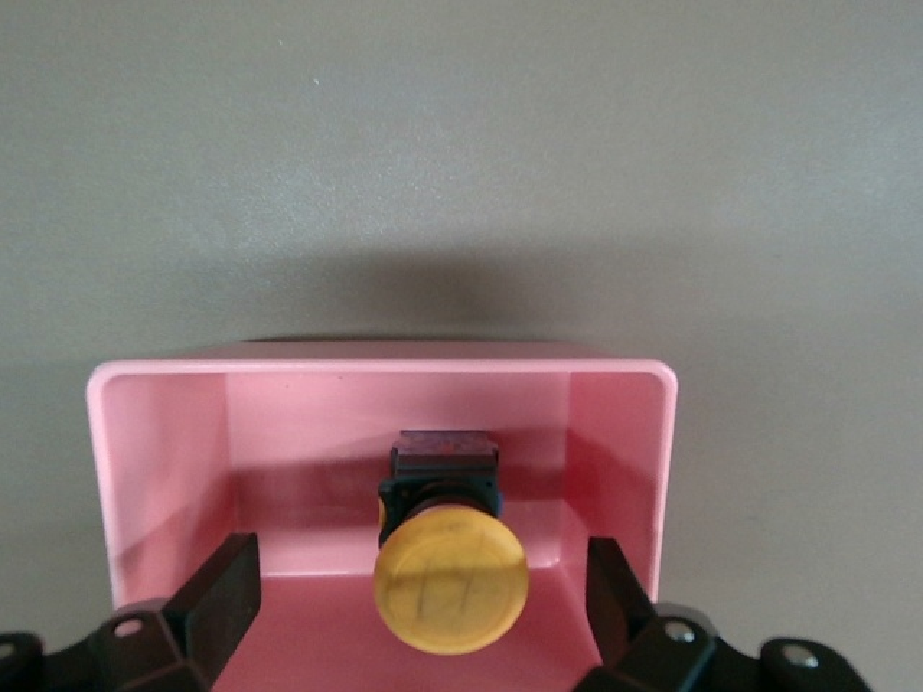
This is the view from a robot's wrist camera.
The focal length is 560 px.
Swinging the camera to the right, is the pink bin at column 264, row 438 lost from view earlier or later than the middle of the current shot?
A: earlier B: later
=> A: earlier
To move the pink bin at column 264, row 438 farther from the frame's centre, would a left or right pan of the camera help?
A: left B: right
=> B: right
